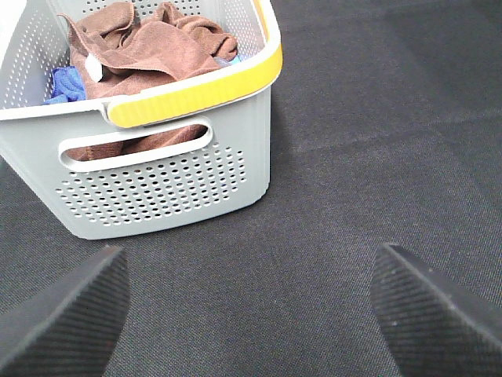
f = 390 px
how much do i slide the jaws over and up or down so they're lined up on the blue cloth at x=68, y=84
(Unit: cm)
21.6 cm left, 0.2 cm up.
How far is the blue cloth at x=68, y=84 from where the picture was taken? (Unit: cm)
Roughly 47.8 cm.
